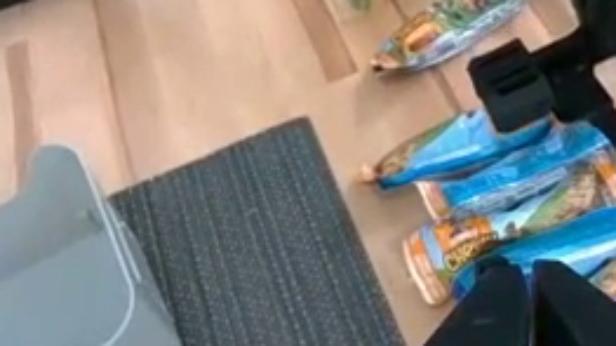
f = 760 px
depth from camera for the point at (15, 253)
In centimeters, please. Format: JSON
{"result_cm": 49.4}

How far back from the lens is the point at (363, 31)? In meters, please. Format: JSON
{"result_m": 0.559}

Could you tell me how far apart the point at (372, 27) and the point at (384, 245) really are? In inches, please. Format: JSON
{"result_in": 7.1}

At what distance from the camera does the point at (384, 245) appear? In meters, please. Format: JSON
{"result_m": 0.456}

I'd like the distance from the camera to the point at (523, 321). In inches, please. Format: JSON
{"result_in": 3.2}

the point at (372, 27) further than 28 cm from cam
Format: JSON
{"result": true}

